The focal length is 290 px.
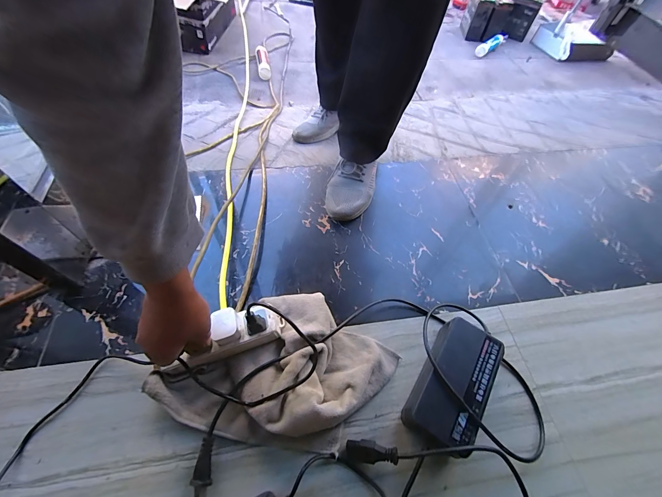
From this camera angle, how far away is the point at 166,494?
35.8 centimetres

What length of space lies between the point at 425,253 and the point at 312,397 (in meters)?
0.341

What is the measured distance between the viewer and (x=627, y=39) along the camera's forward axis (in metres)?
1.326

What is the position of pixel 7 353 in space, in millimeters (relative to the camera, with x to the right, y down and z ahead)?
(-479, 156, 431)

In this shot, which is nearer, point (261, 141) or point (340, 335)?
point (340, 335)

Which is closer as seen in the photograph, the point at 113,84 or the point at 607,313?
the point at 113,84

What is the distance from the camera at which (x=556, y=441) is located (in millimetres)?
411

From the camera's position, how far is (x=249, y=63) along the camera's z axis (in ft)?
3.804

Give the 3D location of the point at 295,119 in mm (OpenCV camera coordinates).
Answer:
(-115, -416, 941)

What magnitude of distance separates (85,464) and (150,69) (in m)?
0.469

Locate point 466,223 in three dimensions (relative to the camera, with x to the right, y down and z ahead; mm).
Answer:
(291, -54, 624)

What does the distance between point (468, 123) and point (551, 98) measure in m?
0.442

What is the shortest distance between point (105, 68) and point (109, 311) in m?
0.425

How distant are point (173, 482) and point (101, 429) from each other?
0.122 m

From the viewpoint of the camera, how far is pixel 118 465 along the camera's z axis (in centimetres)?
37.0

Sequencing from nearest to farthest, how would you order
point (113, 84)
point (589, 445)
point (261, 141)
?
point (113, 84)
point (589, 445)
point (261, 141)

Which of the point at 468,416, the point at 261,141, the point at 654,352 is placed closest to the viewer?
the point at 468,416

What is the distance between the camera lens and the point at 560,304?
1.737 ft

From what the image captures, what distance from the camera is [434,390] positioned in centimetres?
38.9

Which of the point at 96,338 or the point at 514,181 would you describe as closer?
the point at 96,338

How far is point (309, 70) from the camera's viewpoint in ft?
4.081

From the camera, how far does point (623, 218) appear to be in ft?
2.117

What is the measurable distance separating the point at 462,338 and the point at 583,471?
22.9 centimetres
